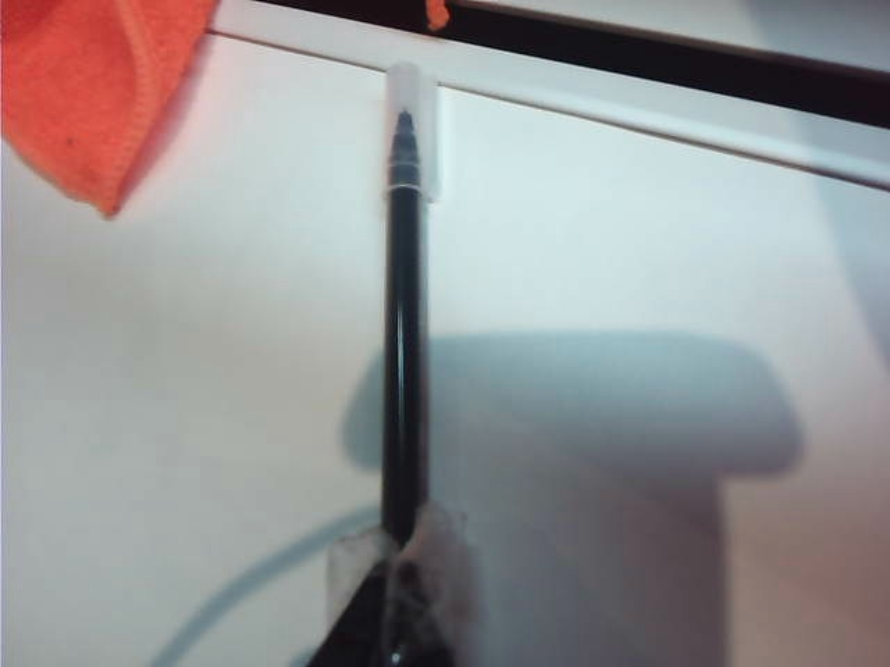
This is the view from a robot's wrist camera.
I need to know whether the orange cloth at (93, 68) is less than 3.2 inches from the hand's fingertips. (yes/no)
no
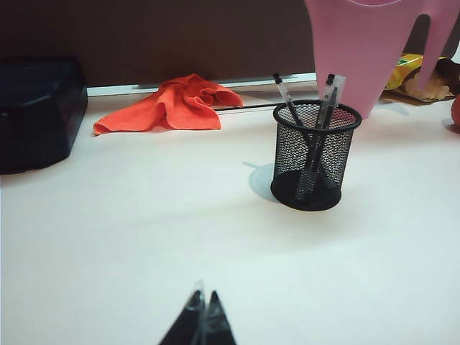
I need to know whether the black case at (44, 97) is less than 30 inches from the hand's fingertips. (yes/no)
yes
